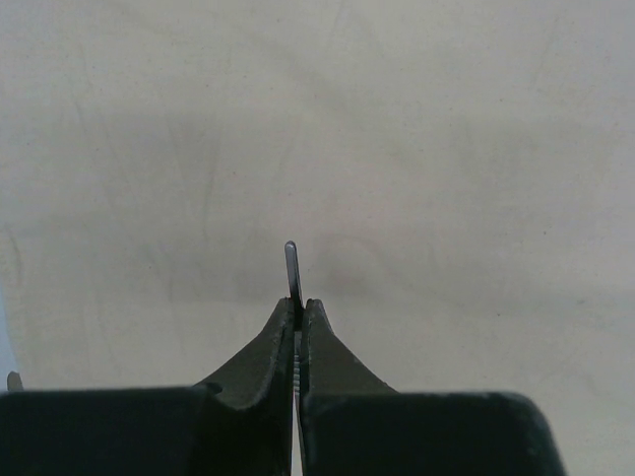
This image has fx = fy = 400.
Work out how far pixel column 33, row 108 is from pixel column 578, row 129. Give it in mm. Use a full sentence. -> The vector from pixel column 33, row 108 to pixel column 578, row 129 has a length of 240 mm.
Depth estimate for pixel column 327, row 224, please. Give it in mm. Use a full sentence. -> From where the picture was taken, pixel column 327, row 224 is about 185 mm away.
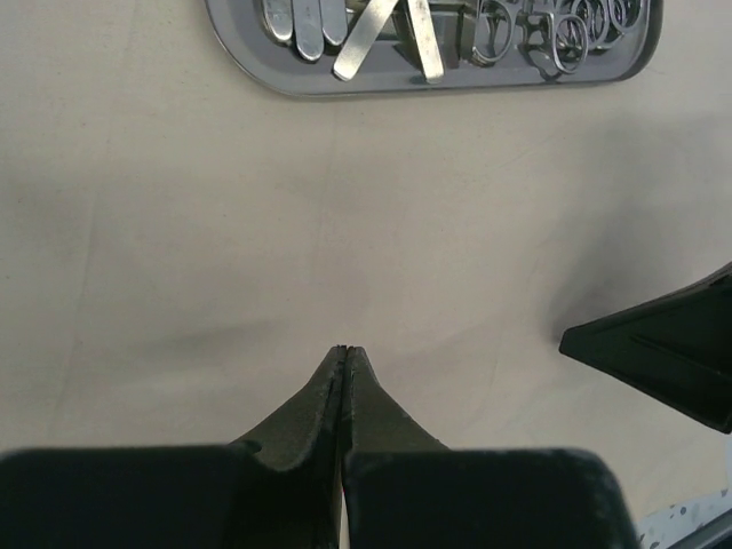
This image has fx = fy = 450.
Work out how far pixel column 583, row 21 is from pixel column 74, row 304. Give it in mm. Use a full sentence. -> The vector from pixel column 583, row 21 to pixel column 74, row 304 has a length of 276 mm.
Depth estimate for pixel column 583, row 21, please. Give it in mm. Use a full sentence. -> From where the picture was taken, pixel column 583, row 21 is about 234 mm away.
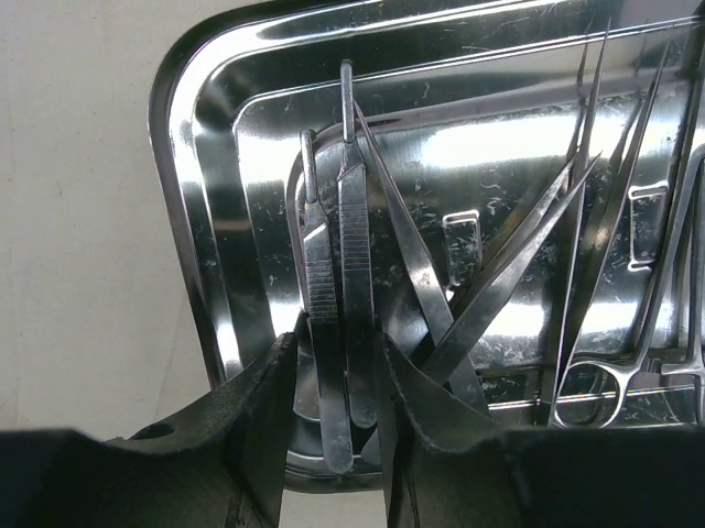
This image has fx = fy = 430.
Work out how far pixel column 47, row 114 is from pixel column 543, row 246. Give it in mm. Use a full sentence. -> The vector from pixel column 47, row 114 to pixel column 543, row 246 has a length of 171 mm.
Depth estimate for pixel column 689, row 164, please. Give it in mm. Use a full sentence. -> From where the picture was taken, pixel column 689, row 164 is about 130 mm away.
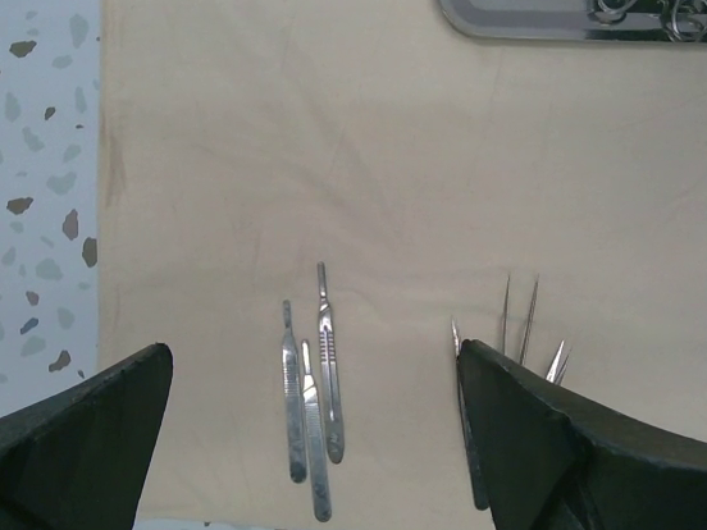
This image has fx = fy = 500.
Work out how far pixel column 80, row 202 is from pixel column 395, row 109. Give it in mm. Use a full sentence. -> The vector from pixel column 80, row 202 to pixel column 395, row 109 has a length of 223 mm.
Depth estimate for pixel column 498, row 156, please. Give it in mm. Use a full sentence. -> From where the picture was taken, pixel column 498, row 156 is about 322 mm away.
